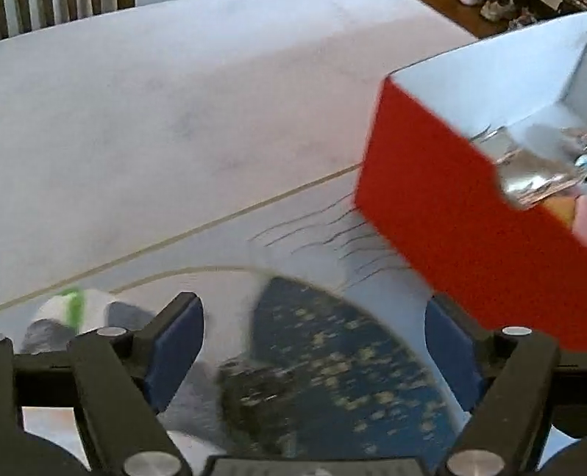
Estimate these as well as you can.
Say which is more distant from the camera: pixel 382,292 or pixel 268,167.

pixel 268,167

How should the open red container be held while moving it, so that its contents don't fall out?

Keep it upright and level

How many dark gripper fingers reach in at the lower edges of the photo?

Two fingers

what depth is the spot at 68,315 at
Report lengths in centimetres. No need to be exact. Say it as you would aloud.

twenty-six centimetres

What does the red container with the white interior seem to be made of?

It seems to be made of cardboard.

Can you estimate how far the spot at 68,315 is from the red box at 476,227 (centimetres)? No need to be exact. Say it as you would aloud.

twenty-two centimetres

